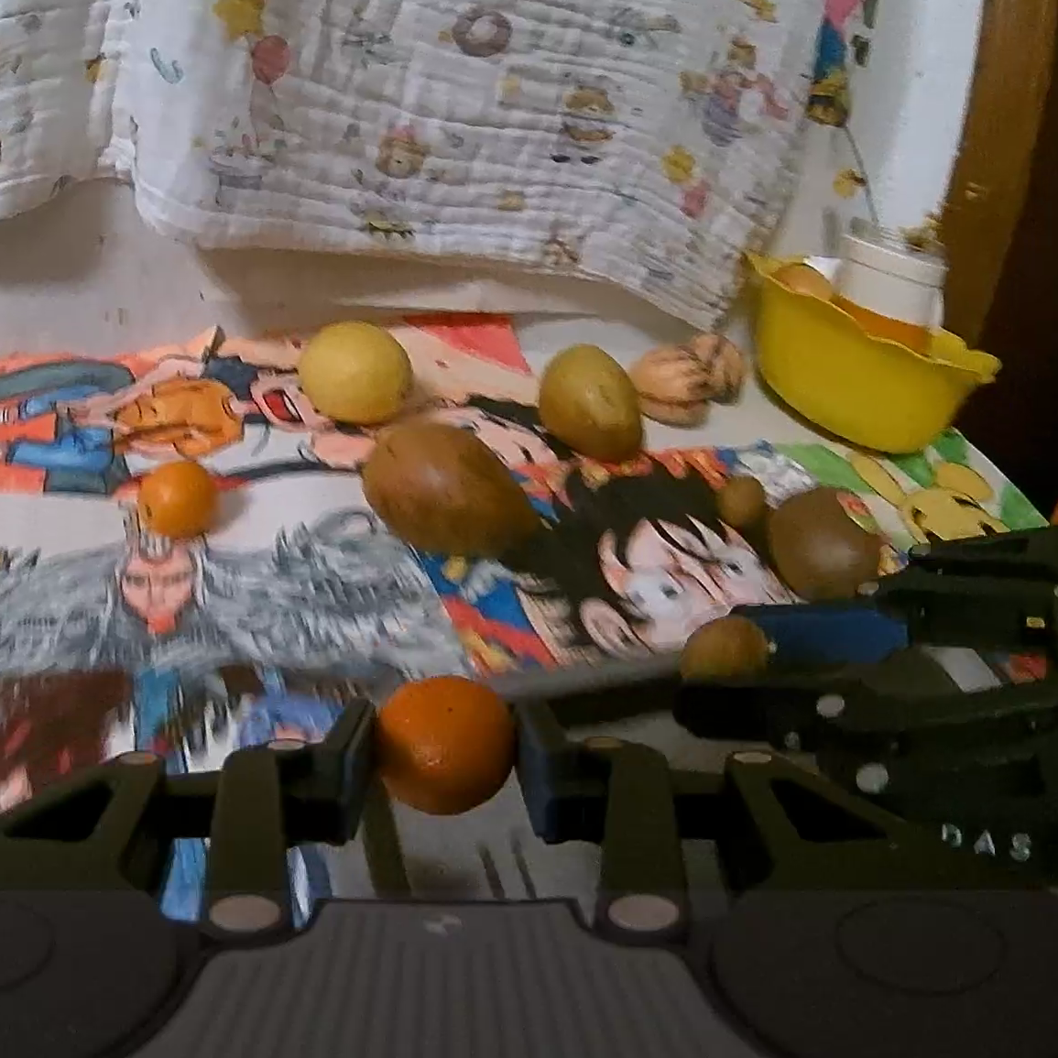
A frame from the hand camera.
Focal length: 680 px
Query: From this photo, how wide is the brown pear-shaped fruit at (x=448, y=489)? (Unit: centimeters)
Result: roughly 5.2 cm
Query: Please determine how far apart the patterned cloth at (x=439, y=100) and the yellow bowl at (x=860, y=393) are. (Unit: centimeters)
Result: roughly 33.8 cm
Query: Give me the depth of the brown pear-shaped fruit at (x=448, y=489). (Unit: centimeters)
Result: roughly 26.3 cm
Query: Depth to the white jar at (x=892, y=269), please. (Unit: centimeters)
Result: roughly 36.9 cm
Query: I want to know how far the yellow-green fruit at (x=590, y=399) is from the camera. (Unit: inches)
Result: roughly 13.7 in
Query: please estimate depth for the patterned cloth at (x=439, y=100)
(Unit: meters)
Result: roughly 0.328 m
